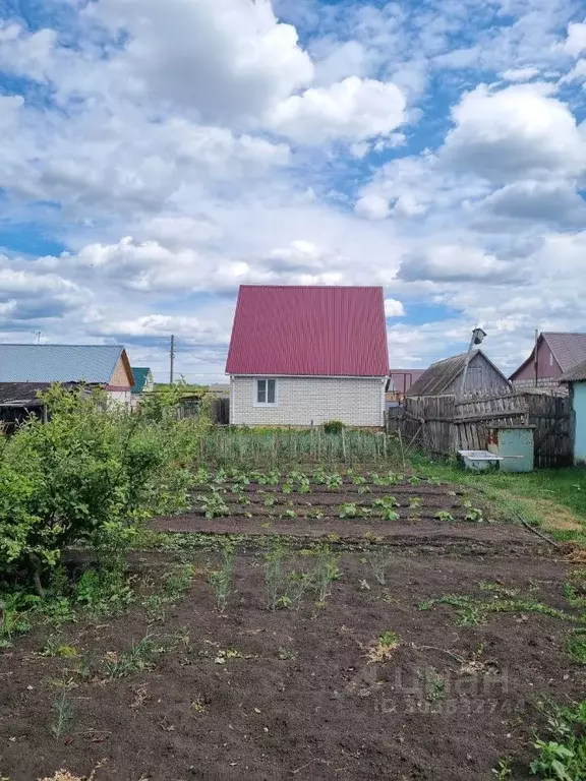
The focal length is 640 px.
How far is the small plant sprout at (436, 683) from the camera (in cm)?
358.0
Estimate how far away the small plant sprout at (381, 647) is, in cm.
410.4
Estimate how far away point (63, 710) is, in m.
3.164
